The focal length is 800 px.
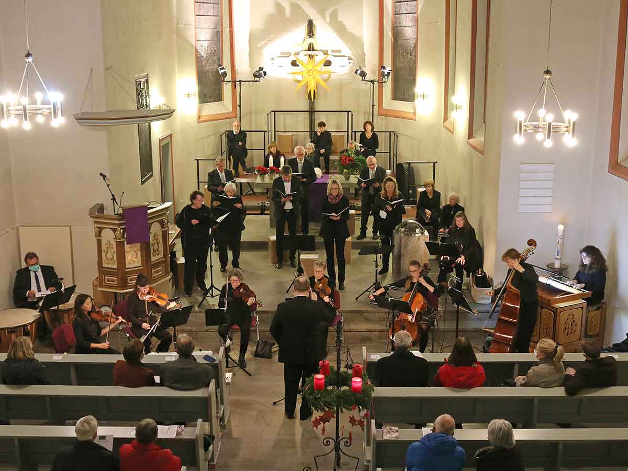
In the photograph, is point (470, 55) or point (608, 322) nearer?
point (608, 322)

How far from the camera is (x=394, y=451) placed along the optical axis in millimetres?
6602

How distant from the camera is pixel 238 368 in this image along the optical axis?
9672 millimetres

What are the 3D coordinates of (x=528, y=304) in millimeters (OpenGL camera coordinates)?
(2492, -798, -9320)

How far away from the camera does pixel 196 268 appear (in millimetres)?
11586

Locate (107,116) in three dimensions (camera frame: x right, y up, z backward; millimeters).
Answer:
(-2514, 1446, -9758)

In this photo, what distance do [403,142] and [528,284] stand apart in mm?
8333

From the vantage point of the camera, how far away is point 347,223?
13.2 meters

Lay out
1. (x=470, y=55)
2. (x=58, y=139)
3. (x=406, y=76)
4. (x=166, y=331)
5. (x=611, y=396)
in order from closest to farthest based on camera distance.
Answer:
(x=611, y=396), (x=166, y=331), (x=58, y=139), (x=470, y=55), (x=406, y=76)

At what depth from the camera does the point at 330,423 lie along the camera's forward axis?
827cm

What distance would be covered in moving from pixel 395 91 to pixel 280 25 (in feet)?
10.2

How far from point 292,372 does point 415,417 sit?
4.75ft

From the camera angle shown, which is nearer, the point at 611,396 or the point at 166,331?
the point at 611,396

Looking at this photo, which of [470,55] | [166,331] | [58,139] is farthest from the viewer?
[470,55]

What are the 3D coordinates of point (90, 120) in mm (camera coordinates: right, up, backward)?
(-2724, 1405, -9781)

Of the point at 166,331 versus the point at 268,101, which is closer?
the point at 166,331

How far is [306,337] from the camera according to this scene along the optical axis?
7883mm

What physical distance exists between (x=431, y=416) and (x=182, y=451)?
7.33 feet

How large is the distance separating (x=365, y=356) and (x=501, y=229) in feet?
13.1

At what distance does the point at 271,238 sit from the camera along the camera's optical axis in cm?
1283

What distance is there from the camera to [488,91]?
39.1 ft

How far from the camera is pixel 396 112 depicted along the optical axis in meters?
17.2

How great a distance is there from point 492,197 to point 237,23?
8585mm
